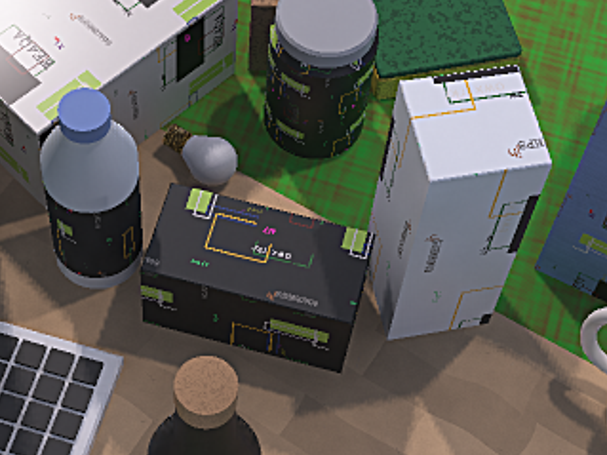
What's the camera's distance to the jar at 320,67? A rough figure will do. approx. 928 mm
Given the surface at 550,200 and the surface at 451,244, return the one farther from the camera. the surface at 550,200
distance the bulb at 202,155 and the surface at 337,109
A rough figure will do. approx. 96 mm
